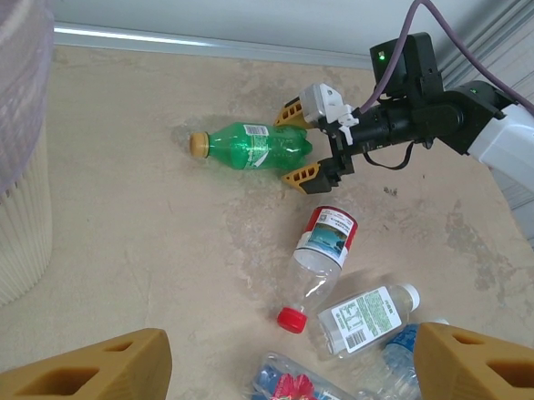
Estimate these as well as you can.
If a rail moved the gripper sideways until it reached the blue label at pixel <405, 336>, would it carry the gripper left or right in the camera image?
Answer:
Right.
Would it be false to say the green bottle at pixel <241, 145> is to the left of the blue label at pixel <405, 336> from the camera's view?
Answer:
No.
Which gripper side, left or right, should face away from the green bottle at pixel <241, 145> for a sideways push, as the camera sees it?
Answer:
Right.
